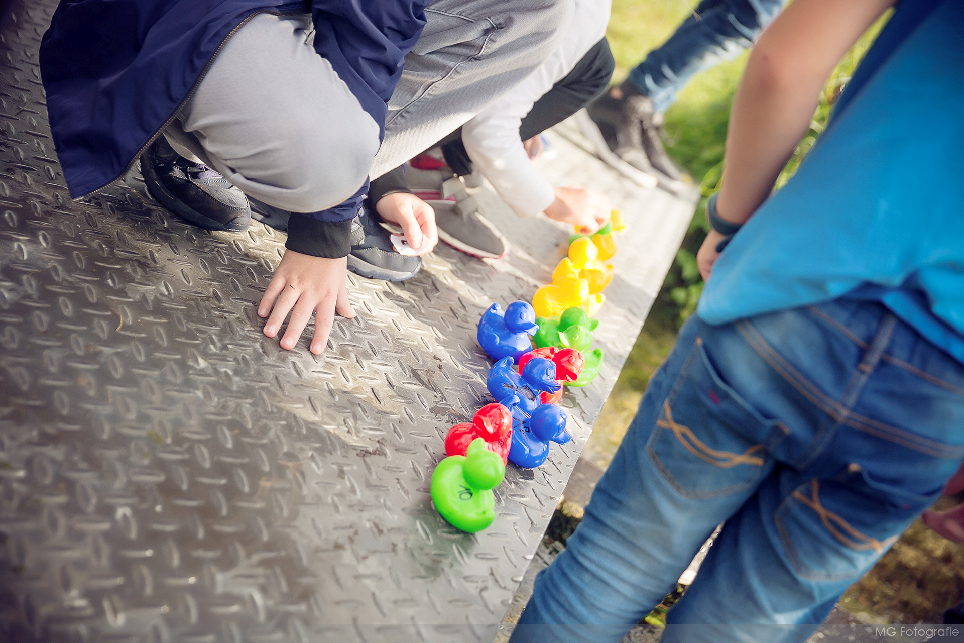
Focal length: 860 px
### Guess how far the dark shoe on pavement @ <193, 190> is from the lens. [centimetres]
98.1 centimetres

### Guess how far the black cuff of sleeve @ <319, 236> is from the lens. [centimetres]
90.2 centimetres

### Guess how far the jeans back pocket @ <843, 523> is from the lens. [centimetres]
63.6 centimetres

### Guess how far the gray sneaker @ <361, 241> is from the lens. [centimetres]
104.5 centimetres

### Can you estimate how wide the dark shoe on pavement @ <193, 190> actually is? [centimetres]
6.5 centimetres

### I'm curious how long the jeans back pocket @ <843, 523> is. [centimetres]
12.3 centimetres

